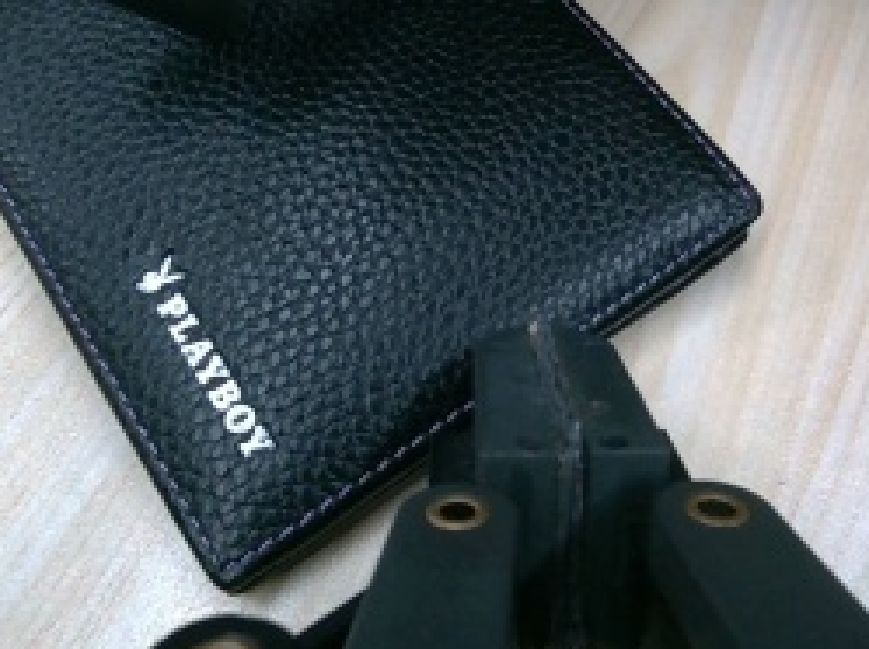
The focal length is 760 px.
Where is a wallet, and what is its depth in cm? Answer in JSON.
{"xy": [312, 200], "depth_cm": 11.6}
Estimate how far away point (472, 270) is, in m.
0.11
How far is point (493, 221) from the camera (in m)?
0.12
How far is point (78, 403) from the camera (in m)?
0.12
